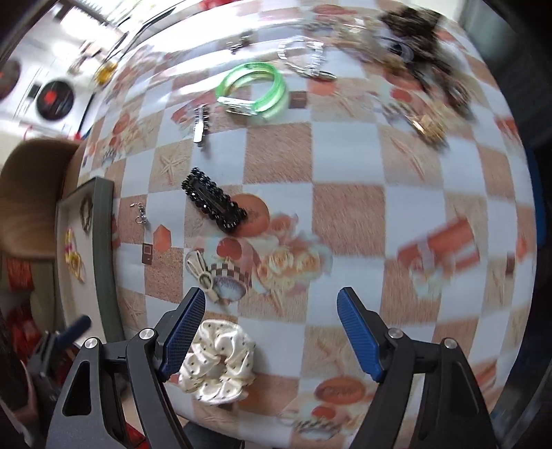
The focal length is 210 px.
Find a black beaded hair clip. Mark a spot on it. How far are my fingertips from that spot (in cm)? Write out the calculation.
Where the fingertips would meet: pixel (272, 294), depth ≈ 12.9 cm
Black beaded hair clip: pixel (202, 190), depth ≈ 20.3 cm
Forward = object depth - fingertip depth = 20.3 - 12.9 = 7.4 cm
Right of the fingertips ≈ -7.0 cm
Down from the fingertips ≈ -8.2 cm
Total distance = √(forward² + right² + down²) = √(7.4² + (-7.0)² + (-8.2)²) = 13.1 cm
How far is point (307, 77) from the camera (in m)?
0.187
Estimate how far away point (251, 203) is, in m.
0.198
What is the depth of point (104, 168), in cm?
27.0
